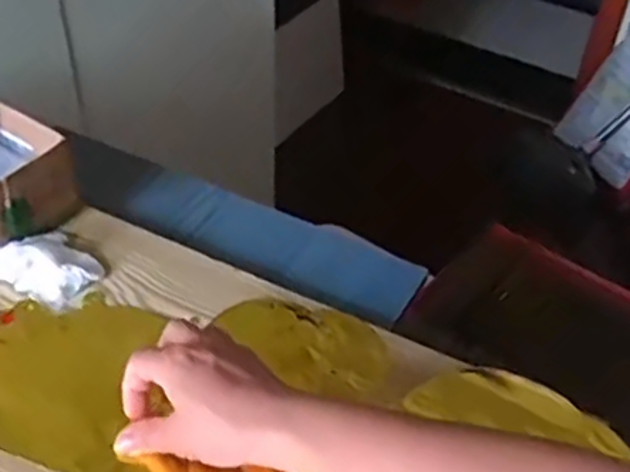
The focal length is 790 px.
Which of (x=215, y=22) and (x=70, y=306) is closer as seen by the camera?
(x=70, y=306)

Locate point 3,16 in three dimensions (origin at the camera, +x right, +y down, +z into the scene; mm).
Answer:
(-357, -250, 930)

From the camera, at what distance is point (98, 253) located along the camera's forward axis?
0.633 metres

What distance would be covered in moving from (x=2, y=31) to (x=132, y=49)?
28.53 inches

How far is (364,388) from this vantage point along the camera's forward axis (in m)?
0.542

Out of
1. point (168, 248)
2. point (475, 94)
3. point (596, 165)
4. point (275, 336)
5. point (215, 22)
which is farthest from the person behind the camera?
point (475, 94)

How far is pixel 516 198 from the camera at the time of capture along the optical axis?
6.954 ft

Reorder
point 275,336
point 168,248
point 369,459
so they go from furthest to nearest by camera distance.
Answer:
point 168,248
point 275,336
point 369,459

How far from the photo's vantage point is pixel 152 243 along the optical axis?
64.1 cm

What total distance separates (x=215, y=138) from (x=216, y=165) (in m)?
0.058

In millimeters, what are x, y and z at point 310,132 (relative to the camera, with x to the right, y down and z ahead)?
(-13, -296, 2340)

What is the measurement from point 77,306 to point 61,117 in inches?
19.53

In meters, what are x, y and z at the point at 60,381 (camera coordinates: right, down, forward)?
(-0.171, 0.098, 0.523)

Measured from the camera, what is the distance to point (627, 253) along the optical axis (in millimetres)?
1996

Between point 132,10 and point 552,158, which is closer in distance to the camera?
point 132,10

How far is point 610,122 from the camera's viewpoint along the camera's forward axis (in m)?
1.944

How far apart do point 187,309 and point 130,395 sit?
0.343 feet

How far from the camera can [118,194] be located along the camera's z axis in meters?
0.695

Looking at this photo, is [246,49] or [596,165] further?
[596,165]

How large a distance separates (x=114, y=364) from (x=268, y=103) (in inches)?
47.60

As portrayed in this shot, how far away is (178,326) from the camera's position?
507 millimetres

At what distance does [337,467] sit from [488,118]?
5.869 feet

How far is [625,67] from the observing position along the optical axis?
2.069 meters
